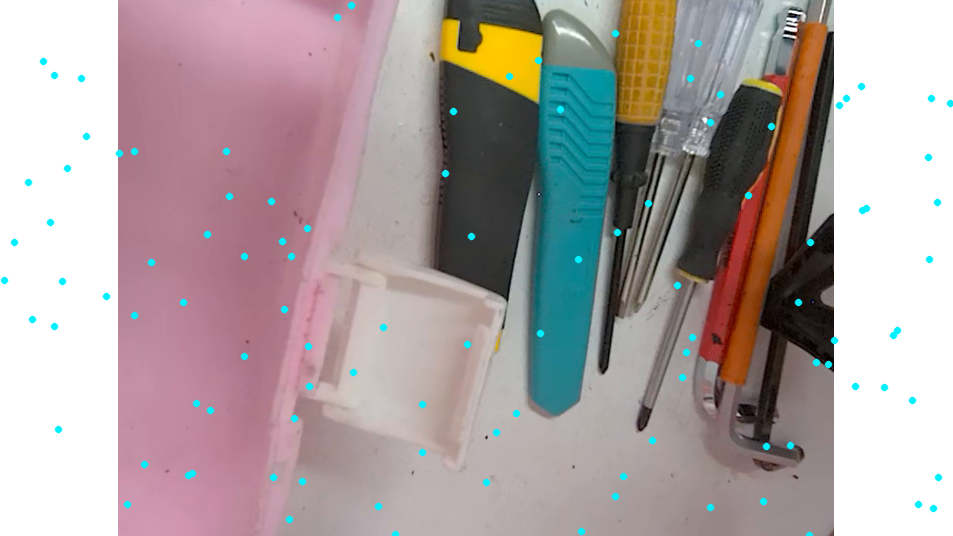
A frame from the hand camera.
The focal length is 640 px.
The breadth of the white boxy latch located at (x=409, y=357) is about 47 millimetres.
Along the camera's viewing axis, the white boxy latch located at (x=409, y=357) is 189 millimetres out.
